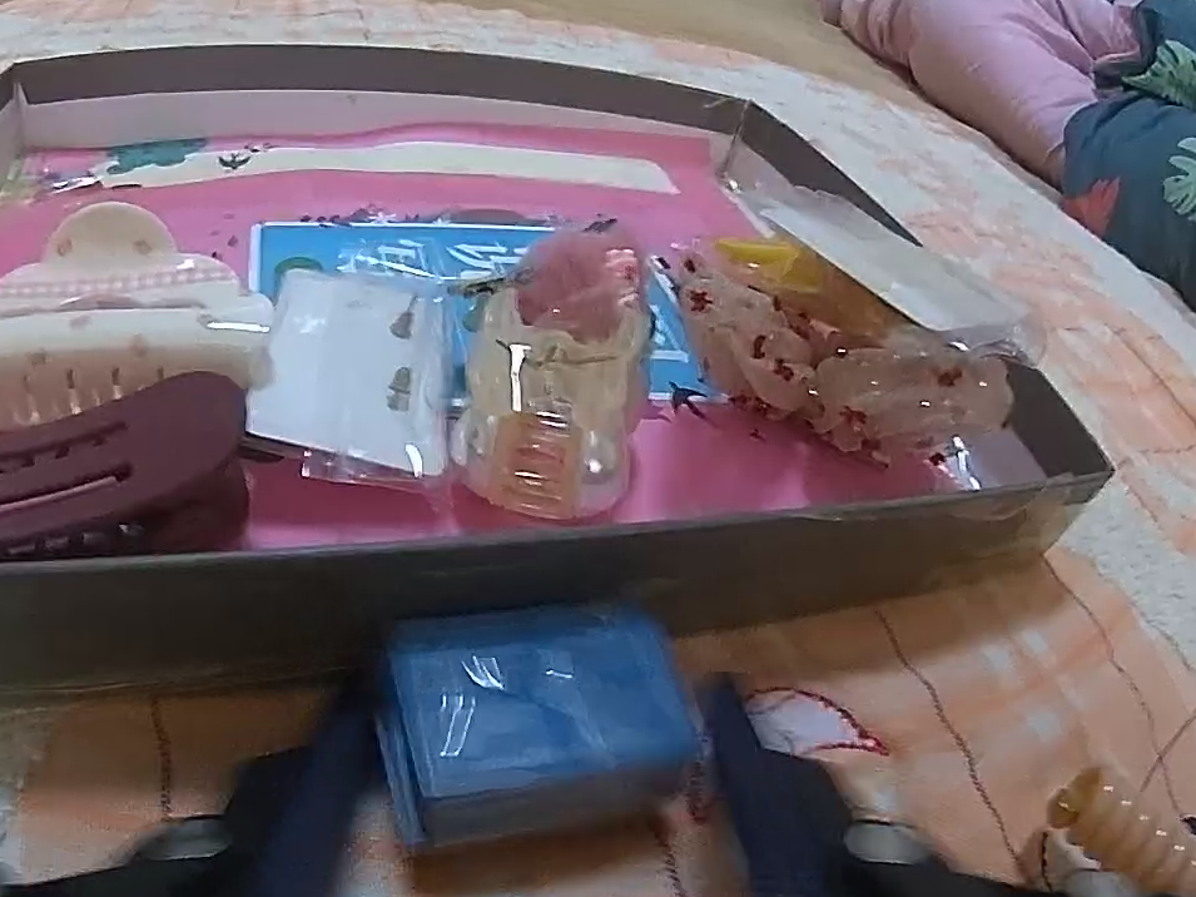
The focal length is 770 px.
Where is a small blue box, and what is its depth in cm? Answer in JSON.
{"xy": [531, 718], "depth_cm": 10.0}
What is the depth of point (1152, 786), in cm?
13.3
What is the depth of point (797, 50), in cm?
68.1
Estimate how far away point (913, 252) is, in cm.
17.3
